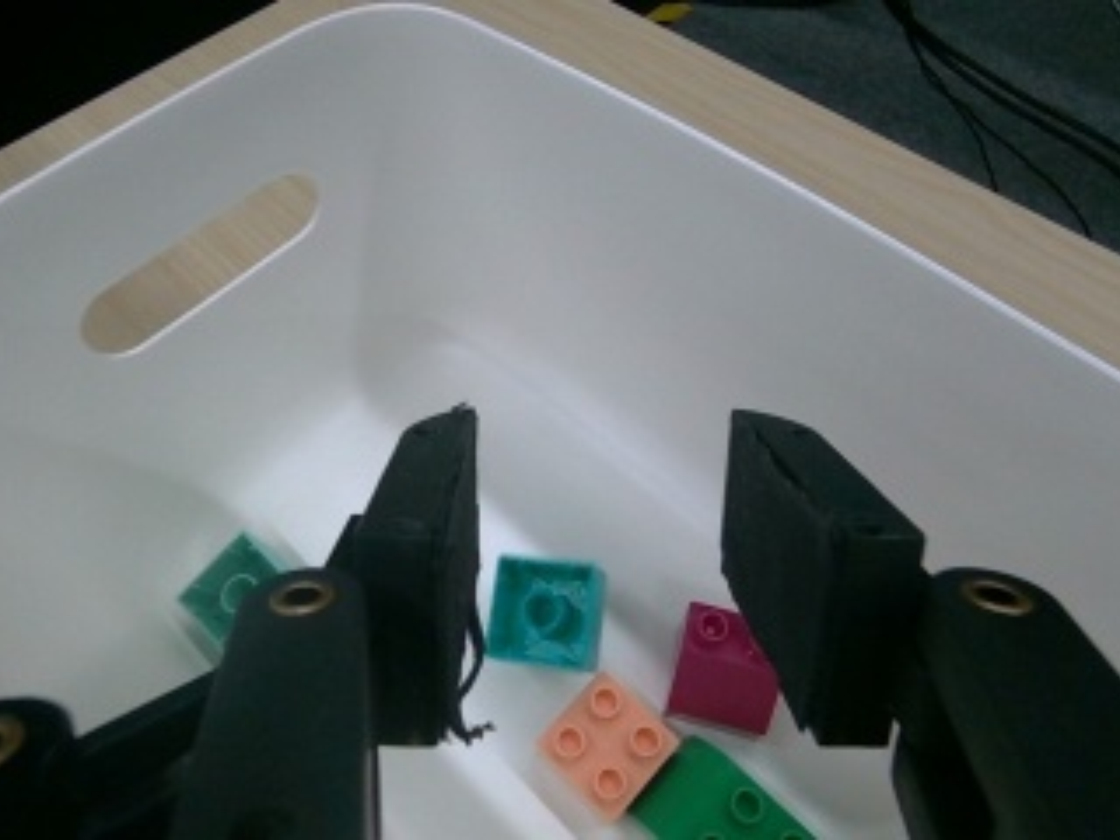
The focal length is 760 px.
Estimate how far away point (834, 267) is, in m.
0.18
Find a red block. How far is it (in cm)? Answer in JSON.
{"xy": [726, 691], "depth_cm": 23.2}
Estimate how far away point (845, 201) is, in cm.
37.8
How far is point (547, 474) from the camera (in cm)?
29.6
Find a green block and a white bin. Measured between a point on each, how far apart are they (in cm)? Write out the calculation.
Green block: pixel (201, 603), depth ~ 25.2 cm
White bin: pixel (558, 271), depth ~ 25.8 cm
Difference across the image ~ 16.3 cm
Depth difference = 25.8 - 25.2 = 0.6 cm
Straight-line distance = sqrt(difference across the image**2 + depth difference**2) = sqrt(16.3**2 + 0.6**2) = 16.3 cm
